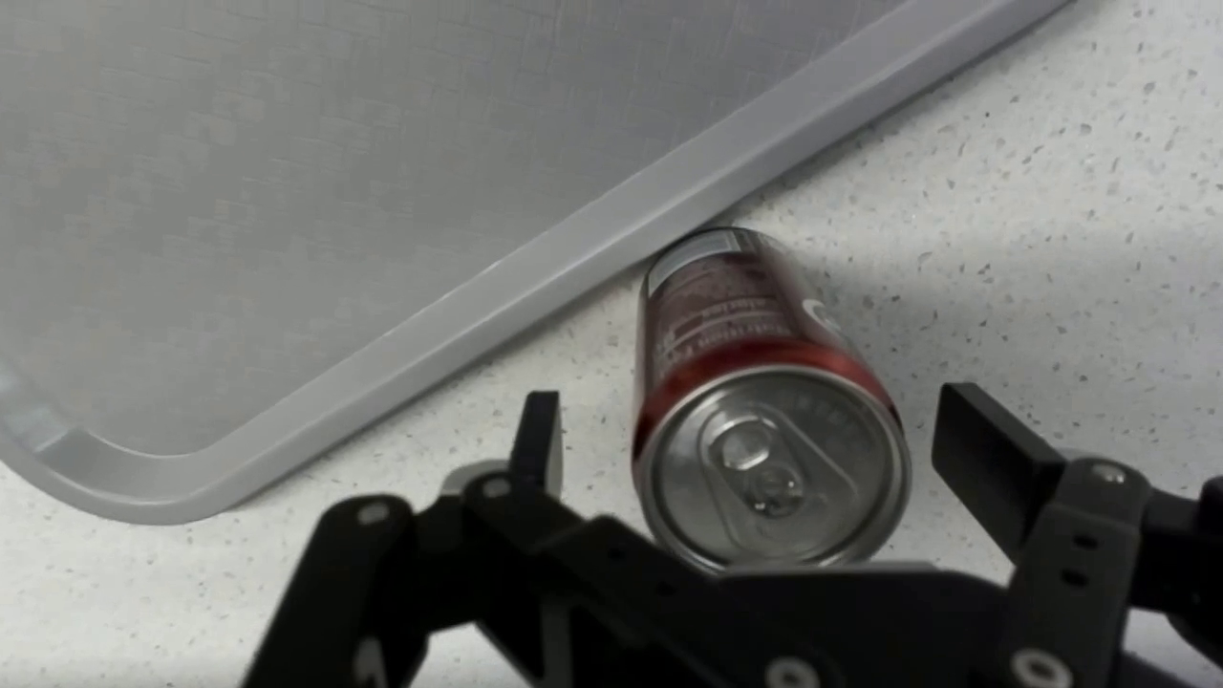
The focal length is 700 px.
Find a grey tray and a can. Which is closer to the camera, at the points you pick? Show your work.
Grey tray: at (325, 182), depth: about 21.9 cm
Can: at (770, 450), depth: about 13.8 cm
Comparison: 13.8 < 21.9
Closer: can
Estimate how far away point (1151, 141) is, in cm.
20.8
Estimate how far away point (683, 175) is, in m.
0.207
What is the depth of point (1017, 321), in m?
0.232
